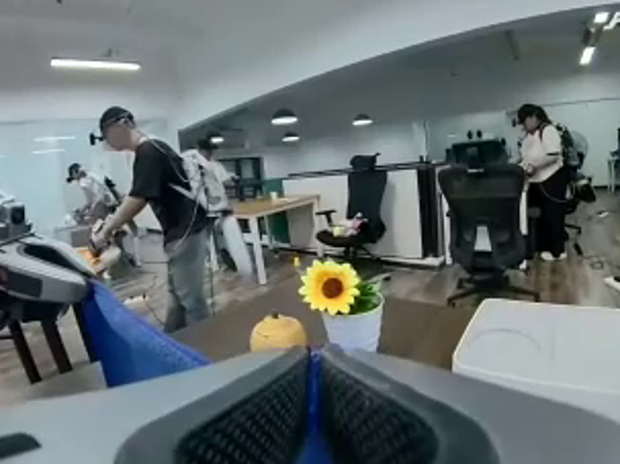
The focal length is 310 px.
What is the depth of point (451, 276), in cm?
252.0
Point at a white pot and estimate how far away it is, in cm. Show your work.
Position in the image: (350, 332)
Edges: (327, 337), (379, 324)
Apparent size = √((379 - 327)² + (337 - 324)²) = 54 px
Physical size ≈ 8.6 cm
Depth = focal length · physical size / apparent size = 310 · 8.6 / 54 = 49.4 cm
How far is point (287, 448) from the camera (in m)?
0.081
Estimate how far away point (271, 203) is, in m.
3.261
